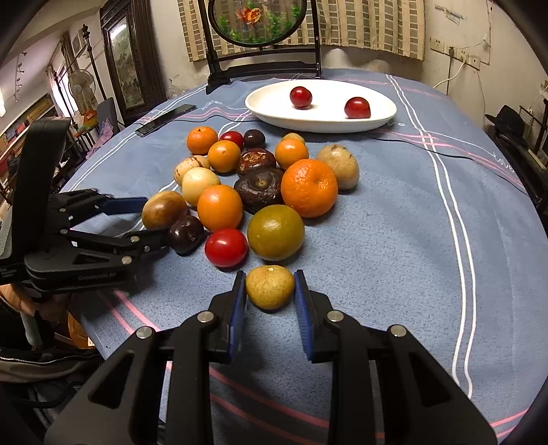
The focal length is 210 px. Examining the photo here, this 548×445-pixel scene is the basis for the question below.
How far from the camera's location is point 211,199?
156 mm

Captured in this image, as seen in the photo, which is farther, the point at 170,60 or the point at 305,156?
the point at 170,60

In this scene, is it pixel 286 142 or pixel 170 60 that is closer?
pixel 286 142

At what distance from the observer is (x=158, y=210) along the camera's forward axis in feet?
0.53

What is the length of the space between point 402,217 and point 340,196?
60mm

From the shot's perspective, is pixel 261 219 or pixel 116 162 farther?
pixel 116 162

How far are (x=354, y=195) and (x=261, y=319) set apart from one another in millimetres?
134

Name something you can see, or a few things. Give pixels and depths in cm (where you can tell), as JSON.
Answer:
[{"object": "white plate", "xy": [322, 118]}, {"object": "thin black cable", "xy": [457, 156]}, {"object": "dark phone", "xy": [164, 119], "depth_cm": 41.5}, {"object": "small yellow-green fruit", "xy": [270, 287], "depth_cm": 10.3}, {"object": "black stand", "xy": [257, 24]}, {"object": "big tan fruit", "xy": [164, 213], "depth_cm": 16.3}]

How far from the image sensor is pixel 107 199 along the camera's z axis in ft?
0.53

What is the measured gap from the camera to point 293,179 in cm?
15.2

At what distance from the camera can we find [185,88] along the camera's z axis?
132.3cm

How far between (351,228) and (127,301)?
0.19 metres

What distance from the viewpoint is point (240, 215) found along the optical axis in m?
0.16

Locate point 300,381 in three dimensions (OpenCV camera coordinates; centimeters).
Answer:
(1.7, 8.8, 9.3)

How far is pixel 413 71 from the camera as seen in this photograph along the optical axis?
2.344ft

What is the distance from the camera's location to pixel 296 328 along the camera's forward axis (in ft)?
0.38

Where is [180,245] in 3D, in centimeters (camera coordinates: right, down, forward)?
(-7.1, 1.7, 15.5)

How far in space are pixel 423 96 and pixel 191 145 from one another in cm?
55.1
